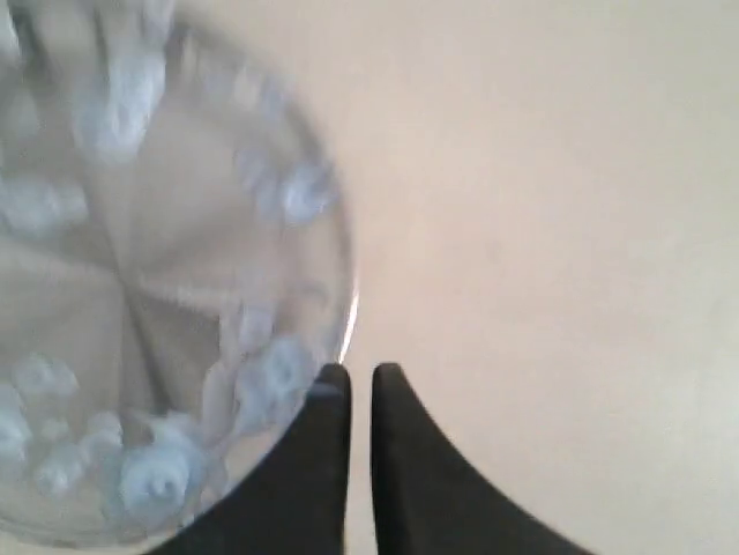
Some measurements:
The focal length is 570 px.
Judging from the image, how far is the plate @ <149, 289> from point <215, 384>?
2.0 inches

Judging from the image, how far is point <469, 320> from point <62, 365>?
7.4 inches

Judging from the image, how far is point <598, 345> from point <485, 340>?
2.7 inches

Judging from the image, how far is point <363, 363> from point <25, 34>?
7.7 inches

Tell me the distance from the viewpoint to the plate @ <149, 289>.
9.8 inches

